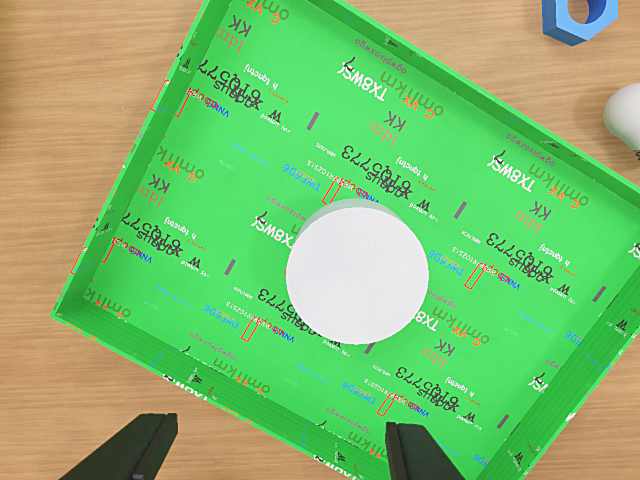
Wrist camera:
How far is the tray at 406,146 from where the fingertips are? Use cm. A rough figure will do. 15 centimetres
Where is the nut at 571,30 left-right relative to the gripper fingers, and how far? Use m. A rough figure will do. 0.11 metres right
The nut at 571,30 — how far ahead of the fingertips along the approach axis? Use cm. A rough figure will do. 12 centimetres
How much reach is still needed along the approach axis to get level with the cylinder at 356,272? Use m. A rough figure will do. 0.10 metres
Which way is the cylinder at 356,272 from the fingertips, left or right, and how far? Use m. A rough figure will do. 0.02 metres right
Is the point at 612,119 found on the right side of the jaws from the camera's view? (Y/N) Y
